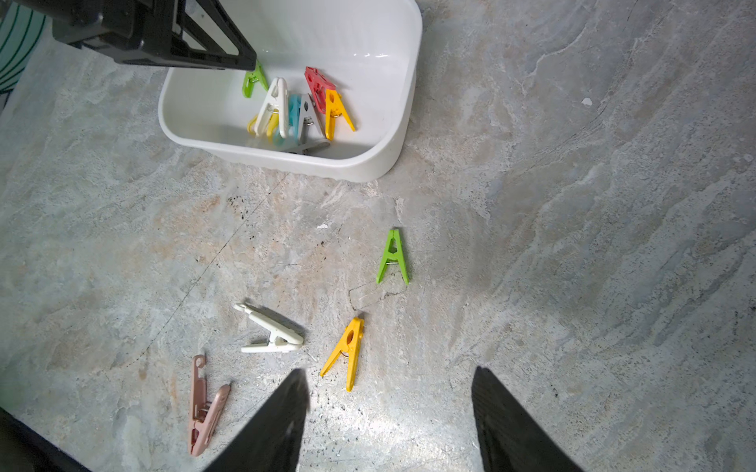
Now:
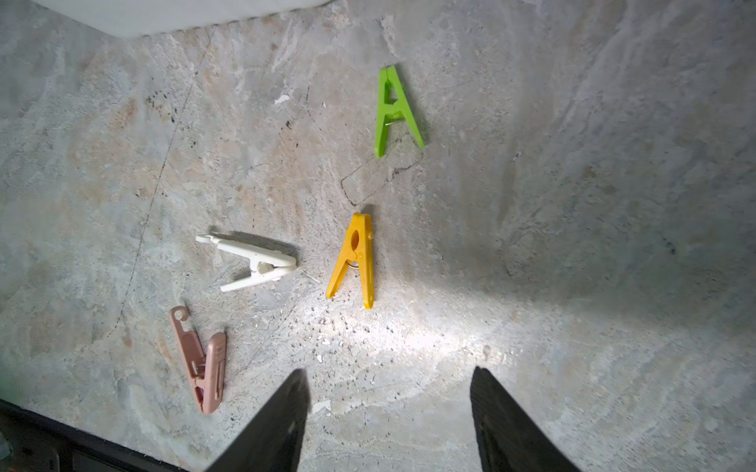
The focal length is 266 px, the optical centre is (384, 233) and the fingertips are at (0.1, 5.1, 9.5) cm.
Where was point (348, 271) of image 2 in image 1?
[340, 357]
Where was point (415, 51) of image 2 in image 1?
[413, 223]
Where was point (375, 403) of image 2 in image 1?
out of view
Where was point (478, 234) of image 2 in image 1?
[434, 352]
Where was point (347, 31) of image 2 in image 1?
[374, 199]
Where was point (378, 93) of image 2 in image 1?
[385, 242]
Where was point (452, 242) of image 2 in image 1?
[416, 353]
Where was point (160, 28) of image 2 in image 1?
[253, 163]
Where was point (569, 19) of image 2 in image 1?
[504, 232]
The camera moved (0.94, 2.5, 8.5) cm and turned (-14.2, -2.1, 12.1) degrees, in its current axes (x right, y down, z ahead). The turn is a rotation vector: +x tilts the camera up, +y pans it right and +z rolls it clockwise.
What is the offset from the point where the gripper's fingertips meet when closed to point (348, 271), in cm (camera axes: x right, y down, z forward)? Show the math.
Same point in image 1: (340, 357)
Lens distortion: small, but non-square pixels can throw off triangulation
Estimated depth: about 18.0 cm
Right of the camera: about -2.4 cm
Down from the camera: about 2.4 cm
From the fingertips = (right, down, depth) - fingertips = (-2.4, 2.4, 18.0) - (0.1, 5.1, 9.5) = (-2.5, -2.7, 8.5) cm
Between the fingers? no
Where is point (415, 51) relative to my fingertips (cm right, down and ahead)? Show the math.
Same point in image 1: (413, 223)
Lens distortion: small, but non-square pixels can throw off triangulation
Estimated depth: about 16.0 cm
Right of the camera: about 1.9 cm
Down from the camera: about -10.2 cm
From the fingertips = (right, down, depth) - fingertips = (1.9, -10.2, 16.0) - (0.1, 5.1, 9.5) = (1.8, -15.3, 6.5) cm
Between the fingers? no
